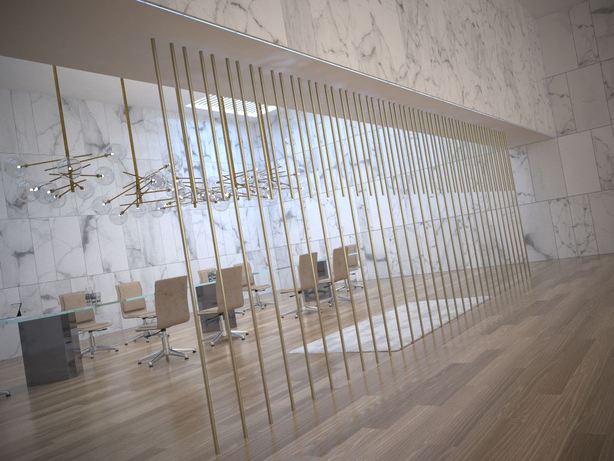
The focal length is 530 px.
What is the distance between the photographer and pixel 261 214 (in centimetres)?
368

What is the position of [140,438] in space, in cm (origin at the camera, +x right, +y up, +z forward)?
(-113, -140, 359)

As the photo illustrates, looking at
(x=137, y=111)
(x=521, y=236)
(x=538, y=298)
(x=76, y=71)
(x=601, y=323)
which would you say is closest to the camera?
(x=601, y=323)

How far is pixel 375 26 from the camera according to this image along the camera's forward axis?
4940mm

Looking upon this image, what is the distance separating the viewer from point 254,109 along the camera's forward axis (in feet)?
48.3

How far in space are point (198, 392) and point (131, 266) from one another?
25.4 ft

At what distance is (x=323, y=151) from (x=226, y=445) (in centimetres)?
1181

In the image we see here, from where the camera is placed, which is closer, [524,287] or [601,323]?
[601,323]

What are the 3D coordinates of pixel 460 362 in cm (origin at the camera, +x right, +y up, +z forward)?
(121, -104, 419)

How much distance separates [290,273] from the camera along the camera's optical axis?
1542cm

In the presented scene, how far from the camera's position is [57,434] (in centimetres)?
403

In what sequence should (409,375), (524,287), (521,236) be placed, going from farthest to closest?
1. (521,236)
2. (524,287)
3. (409,375)

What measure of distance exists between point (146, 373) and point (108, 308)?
5.77 m

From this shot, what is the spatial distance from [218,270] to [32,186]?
4.43 m

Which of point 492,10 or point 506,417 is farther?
point 492,10

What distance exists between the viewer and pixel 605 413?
2.72 meters

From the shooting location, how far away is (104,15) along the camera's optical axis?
2.88 metres

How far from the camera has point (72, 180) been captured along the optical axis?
7.13m

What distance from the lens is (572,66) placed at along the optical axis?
1074cm

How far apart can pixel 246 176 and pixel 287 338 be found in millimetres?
3565

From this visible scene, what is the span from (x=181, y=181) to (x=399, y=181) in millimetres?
6836

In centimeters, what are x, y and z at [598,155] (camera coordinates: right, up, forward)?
(579, 149, 1058)

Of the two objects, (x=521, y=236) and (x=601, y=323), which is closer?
(x=601, y=323)
